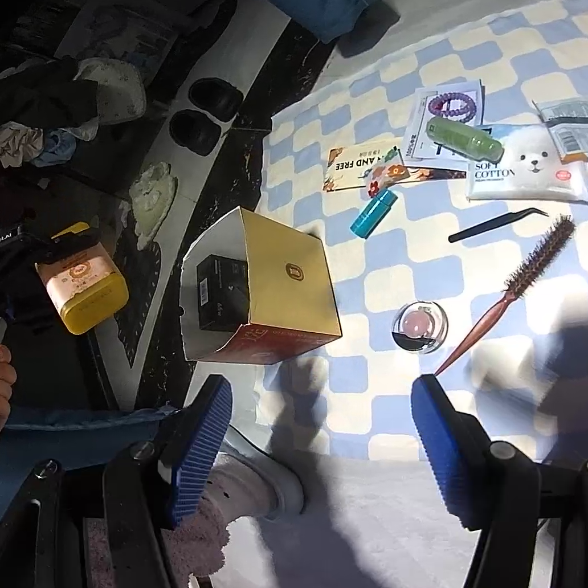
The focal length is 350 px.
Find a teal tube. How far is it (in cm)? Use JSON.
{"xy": [373, 212], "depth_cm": 42.5}
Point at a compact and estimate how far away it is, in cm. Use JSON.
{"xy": [419, 327], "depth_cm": 35.7}
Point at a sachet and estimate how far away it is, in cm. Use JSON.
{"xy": [587, 133], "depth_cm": 25.2}
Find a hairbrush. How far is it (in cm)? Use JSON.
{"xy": [515, 293], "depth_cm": 30.8}
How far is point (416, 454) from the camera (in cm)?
35.0
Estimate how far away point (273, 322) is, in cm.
36.2
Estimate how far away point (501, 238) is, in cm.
33.0
